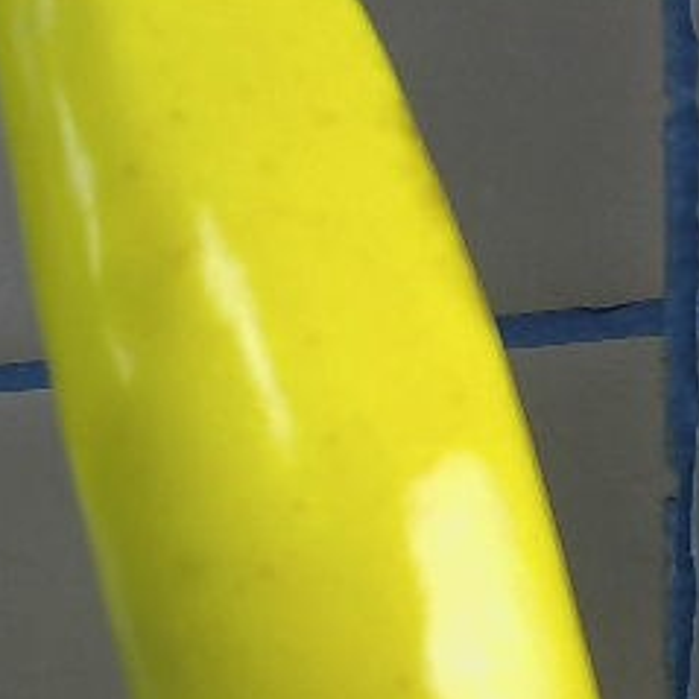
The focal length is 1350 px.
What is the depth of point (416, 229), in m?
0.119
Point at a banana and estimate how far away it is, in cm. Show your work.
Position in the image: (320, 522)
Edge pixels: (96, 562), (538, 474)
Apparent size = sqrt((538 - 96)**2 + (562 - 474)**2) = 451 px
True size ~ 3.9 cm
Distance from the camera = focal length * true size / apparent size = 1350 * 3.9 / 451 = 11.7 cm
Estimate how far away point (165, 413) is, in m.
0.112
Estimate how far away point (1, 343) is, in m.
0.466
